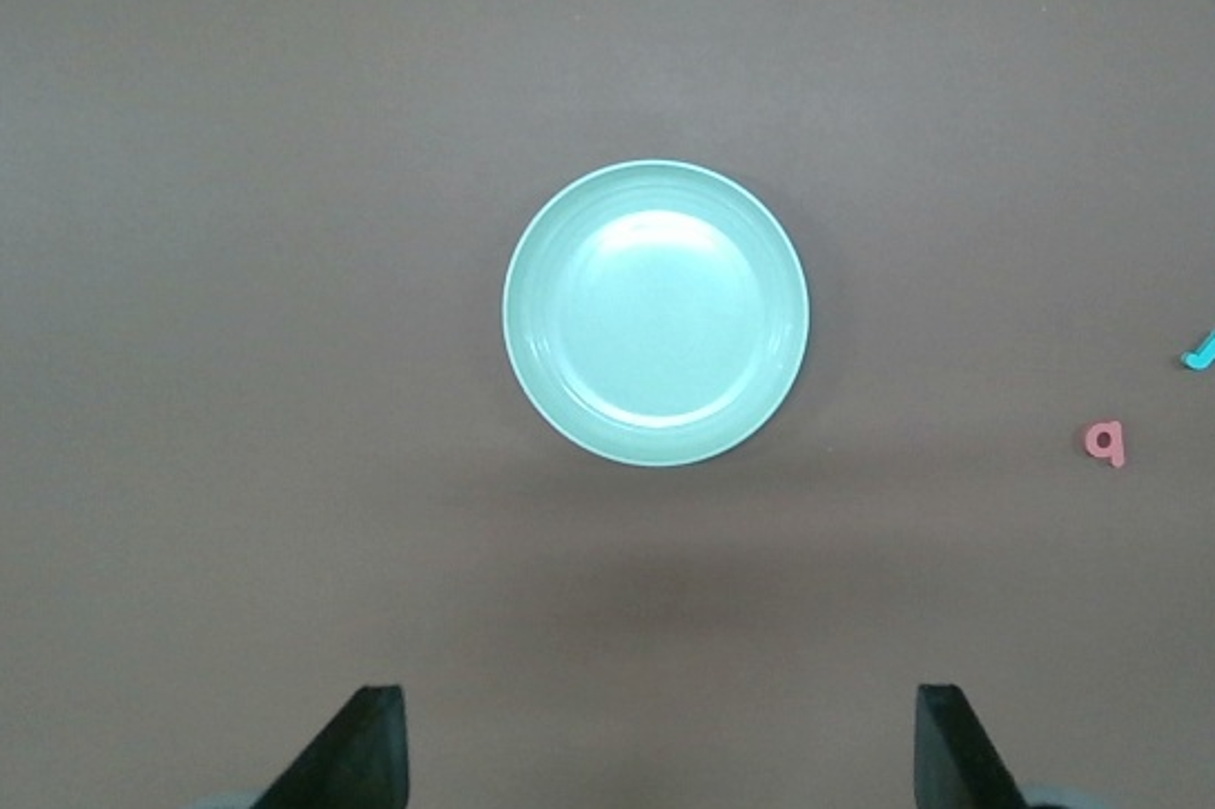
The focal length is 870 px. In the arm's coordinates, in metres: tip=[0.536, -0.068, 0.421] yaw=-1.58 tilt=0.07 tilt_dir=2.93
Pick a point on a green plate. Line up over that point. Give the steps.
Green plate: pixel (654, 295)
Going straight down, the gripper lands at: (712, 369)
Offset right in the picture ≈ -0.037 m
Offset up in the picture ≈ 0.051 m
Picture right, in the arm's axes = (cos(yaw), sin(yaw)) = (cos(-1.58), sin(-1.58)) = (-0.009, -1.000)
Picture up, in the arm's axes = (-sin(yaw), cos(yaw)) = (1.000, -0.009)
Move = offset right × picture right + offset up × picture up = -0.037 × (-0.009, -1.000) + 0.051 × (1.000, -0.009) = (0.051, 0.037) m
Target = tip + move = (0.536, -0.068) + (0.051, 0.037) = (0.587, -0.031) m
Distance to move = √(0.051² + 0.037²) = 0.063 m
Lined up before moving (within 0.02 m)? 0.063 ≥ 0.02, so no
